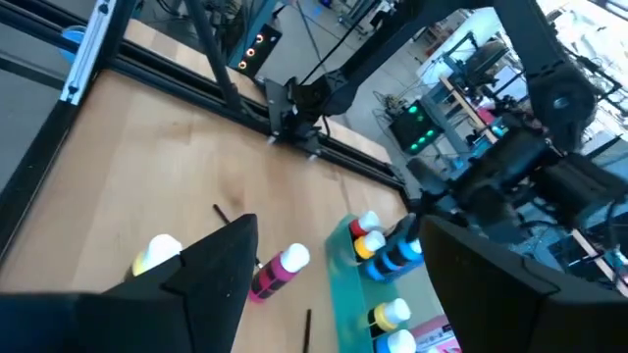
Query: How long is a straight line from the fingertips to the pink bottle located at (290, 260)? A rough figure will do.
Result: 26 cm
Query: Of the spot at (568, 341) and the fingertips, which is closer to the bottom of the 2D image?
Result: the spot at (568, 341)
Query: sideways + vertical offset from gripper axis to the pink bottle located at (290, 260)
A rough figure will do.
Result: left 3 cm; down 16 cm
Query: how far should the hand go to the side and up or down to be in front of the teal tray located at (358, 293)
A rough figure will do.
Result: right 5 cm; down 25 cm
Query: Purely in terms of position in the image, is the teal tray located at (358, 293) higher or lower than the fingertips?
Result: lower
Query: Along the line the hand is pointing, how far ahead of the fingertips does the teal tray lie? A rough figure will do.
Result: 25 cm
